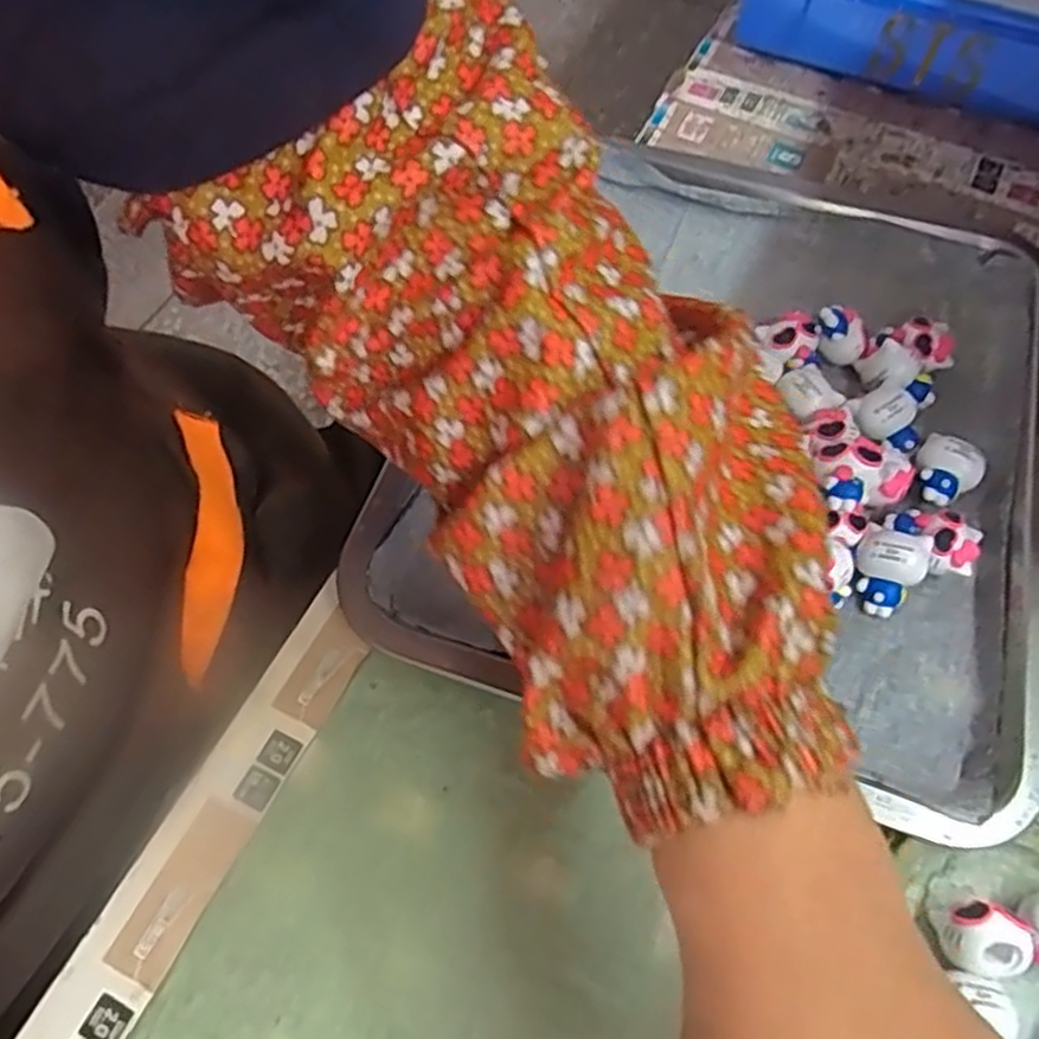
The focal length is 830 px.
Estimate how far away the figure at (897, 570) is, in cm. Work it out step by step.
Endpoints: (888, 520), (888, 618)
Actual size ~ 3.8 cm
Apparent size = 618 - 520 = 98 px
Distance from the camera = focal length * actual size / apparent size = 830 * 3.8 / 98 = 32.2 cm
